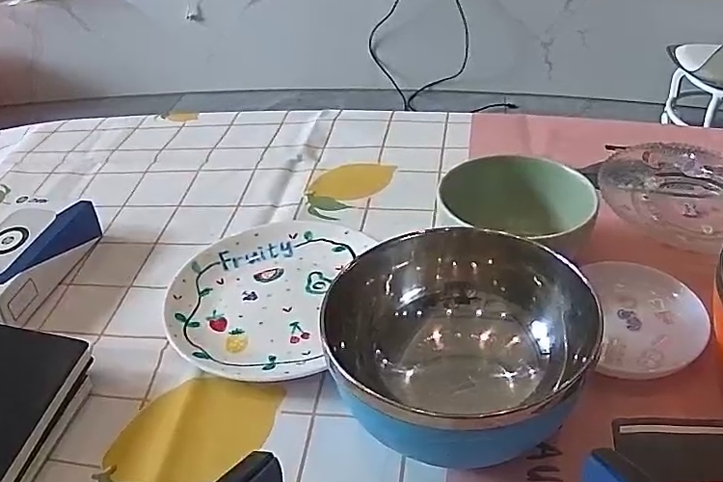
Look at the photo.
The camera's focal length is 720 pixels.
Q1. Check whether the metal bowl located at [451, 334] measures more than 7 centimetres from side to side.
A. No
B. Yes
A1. B

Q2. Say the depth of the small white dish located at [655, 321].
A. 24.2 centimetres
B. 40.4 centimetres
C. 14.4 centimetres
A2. B

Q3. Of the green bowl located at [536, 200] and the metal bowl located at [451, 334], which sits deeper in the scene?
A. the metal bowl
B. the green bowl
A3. B

